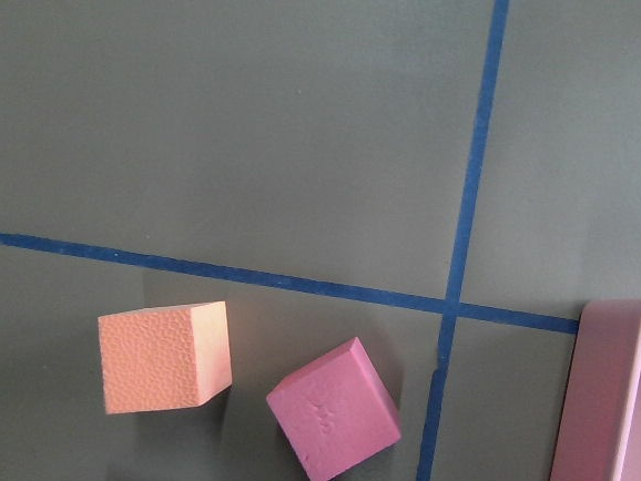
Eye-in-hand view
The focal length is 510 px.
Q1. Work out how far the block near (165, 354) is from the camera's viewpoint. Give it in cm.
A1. 31.3 cm

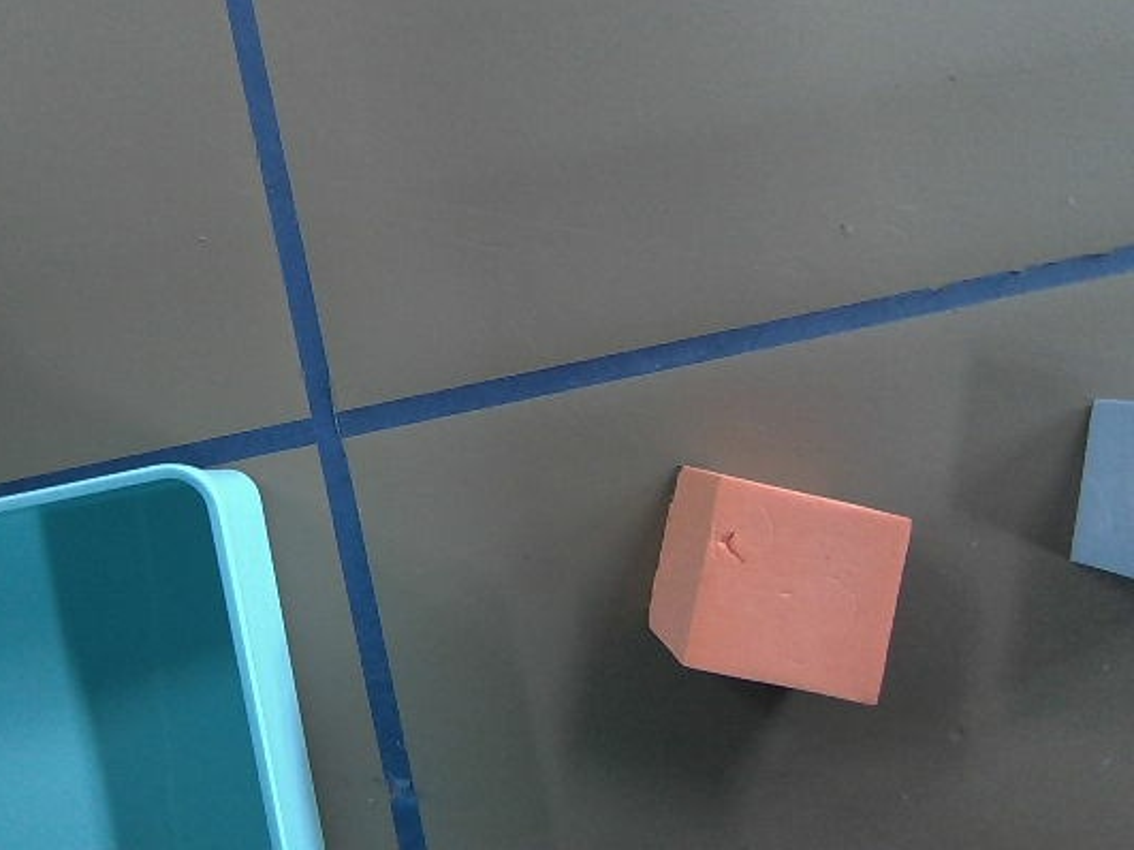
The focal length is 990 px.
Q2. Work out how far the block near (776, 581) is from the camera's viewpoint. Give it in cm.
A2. 31.0 cm

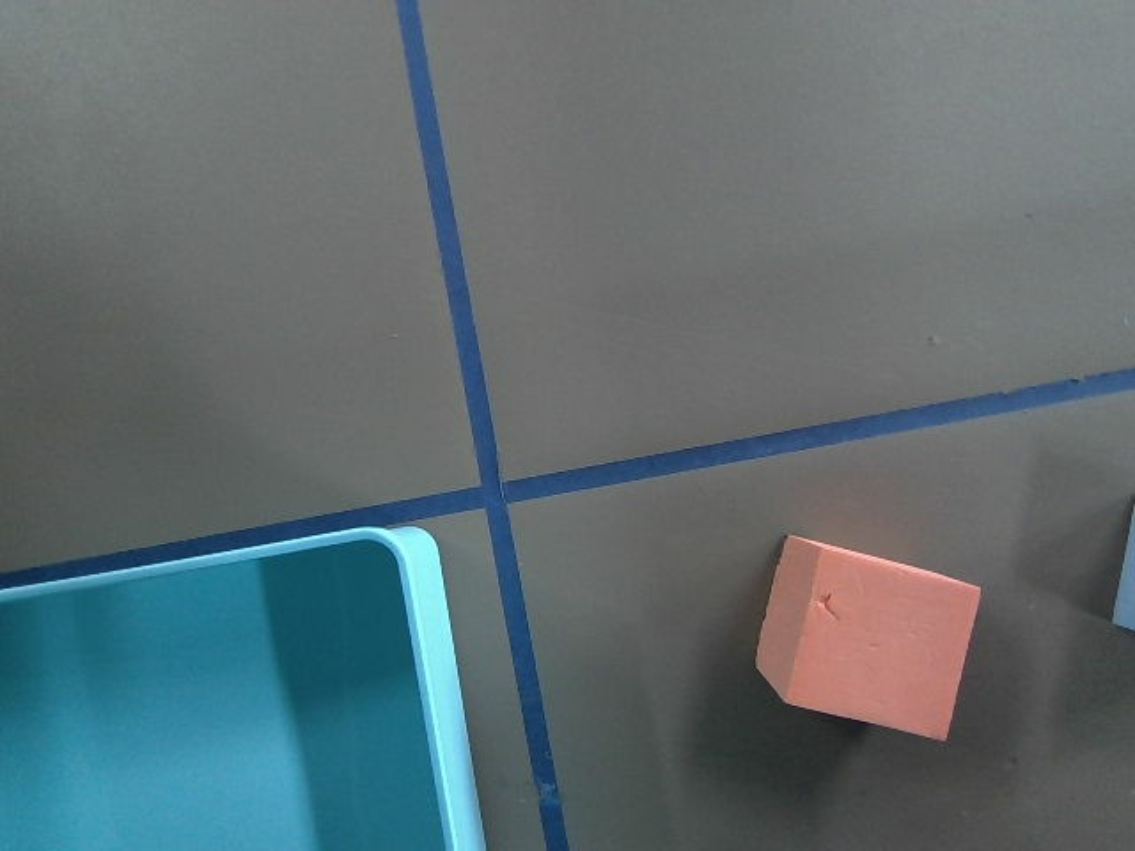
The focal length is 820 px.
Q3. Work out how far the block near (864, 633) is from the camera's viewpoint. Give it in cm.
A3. 31.0 cm

